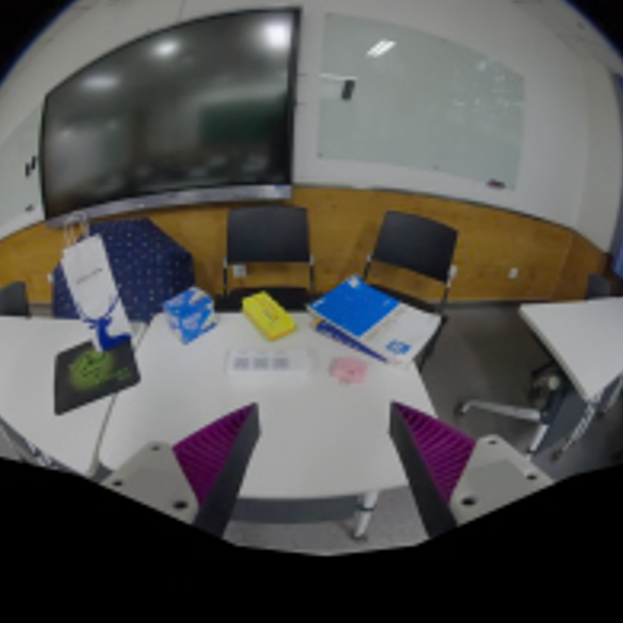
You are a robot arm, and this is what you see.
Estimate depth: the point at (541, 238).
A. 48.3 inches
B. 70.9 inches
B
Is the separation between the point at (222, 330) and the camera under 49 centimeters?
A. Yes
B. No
B
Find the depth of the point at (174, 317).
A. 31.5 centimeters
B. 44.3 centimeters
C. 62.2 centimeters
C
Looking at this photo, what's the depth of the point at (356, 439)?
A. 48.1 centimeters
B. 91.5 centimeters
A
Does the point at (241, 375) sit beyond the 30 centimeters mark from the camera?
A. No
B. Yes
B
